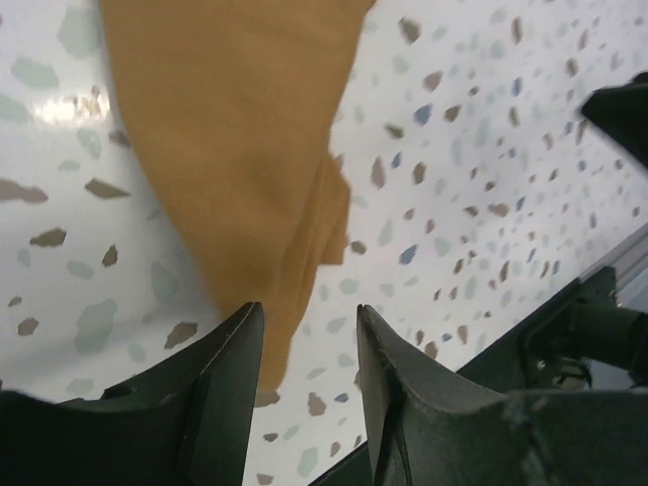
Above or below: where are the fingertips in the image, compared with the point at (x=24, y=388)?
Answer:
above
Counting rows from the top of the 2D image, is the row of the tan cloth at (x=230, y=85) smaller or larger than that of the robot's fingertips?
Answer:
smaller
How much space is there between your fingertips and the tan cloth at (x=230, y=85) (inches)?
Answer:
4.7
